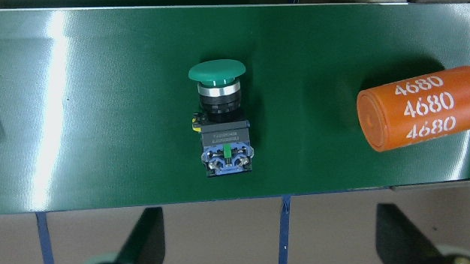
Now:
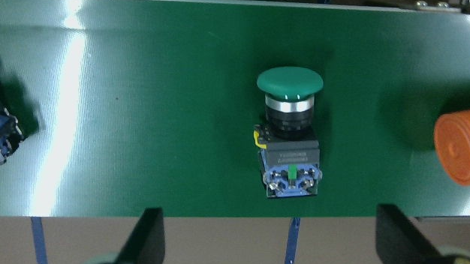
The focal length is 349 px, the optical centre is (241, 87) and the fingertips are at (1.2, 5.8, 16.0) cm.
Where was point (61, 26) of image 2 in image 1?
[47, 36]
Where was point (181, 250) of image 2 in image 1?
[176, 242]
